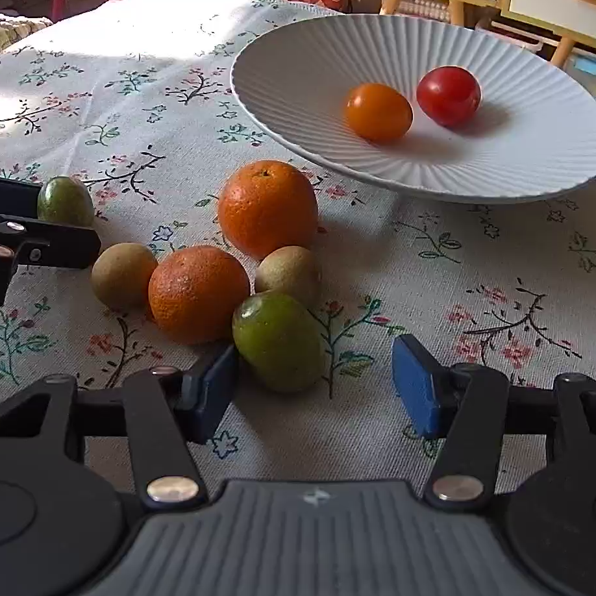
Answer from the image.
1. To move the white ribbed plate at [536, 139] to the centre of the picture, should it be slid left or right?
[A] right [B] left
B
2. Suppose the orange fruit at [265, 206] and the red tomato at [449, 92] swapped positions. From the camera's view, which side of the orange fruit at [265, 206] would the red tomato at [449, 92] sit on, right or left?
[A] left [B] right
A
